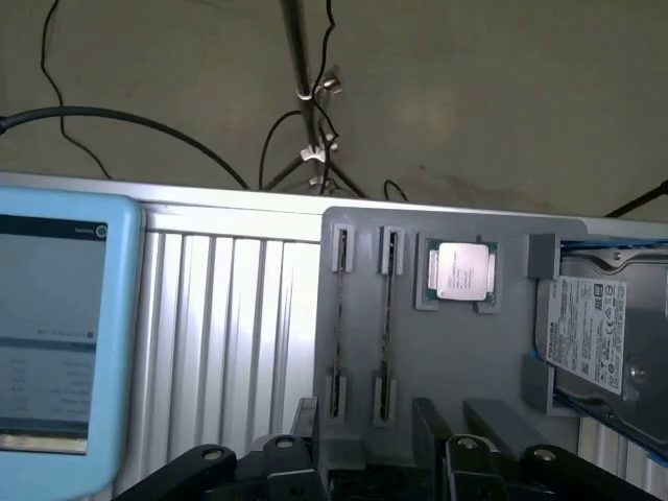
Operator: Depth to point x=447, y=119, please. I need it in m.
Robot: Around 1.180m
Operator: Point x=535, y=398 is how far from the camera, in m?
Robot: Around 0.294m
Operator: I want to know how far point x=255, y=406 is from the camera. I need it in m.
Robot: Around 0.321m
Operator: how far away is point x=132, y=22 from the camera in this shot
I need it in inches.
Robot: Around 45.6in
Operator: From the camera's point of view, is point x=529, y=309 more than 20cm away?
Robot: Yes
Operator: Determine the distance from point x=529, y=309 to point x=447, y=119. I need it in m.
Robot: Around 0.983m
